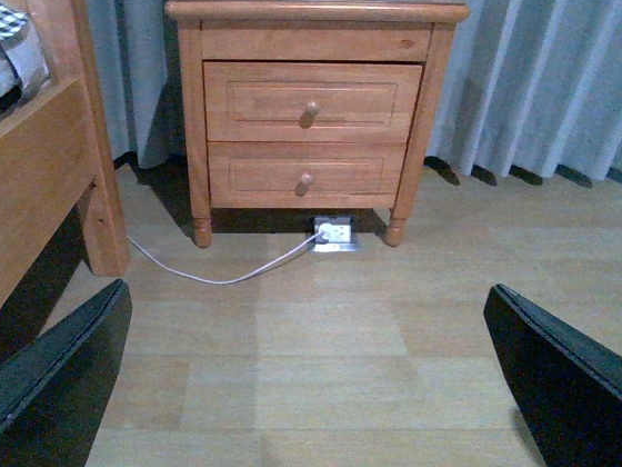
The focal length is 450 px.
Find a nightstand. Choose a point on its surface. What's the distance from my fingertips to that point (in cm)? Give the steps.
Where the fingertips would meet: at (305, 300), depth ≈ 10.2 cm
Nightstand: at (312, 77), depth ≈ 74.2 cm
Forward = object depth − fingertip depth = 74.2 − 10.2 = 64.0 cm
Right of the fingertips ≈ 6.9 cm
Down from the fingertips ≈ -23.8 cm
Total distance = √(forward² + right² + down²) = √(64.0² + 6.9² + (-23.8)²) = 68.6 cm
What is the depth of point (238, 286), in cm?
85.5
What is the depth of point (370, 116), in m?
0.78
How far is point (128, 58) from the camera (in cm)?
107.5
